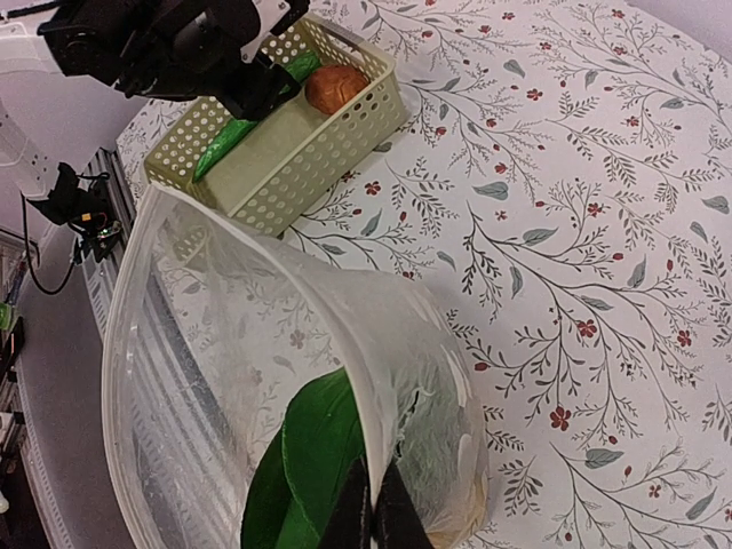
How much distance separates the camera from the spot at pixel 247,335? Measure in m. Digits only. 0.396
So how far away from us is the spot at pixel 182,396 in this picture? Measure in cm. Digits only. 40.8
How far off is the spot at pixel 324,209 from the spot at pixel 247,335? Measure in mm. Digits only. 156
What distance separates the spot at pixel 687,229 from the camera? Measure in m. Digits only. 0.264
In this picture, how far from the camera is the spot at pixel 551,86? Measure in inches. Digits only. 13.8
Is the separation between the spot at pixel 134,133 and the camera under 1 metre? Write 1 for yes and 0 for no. 1
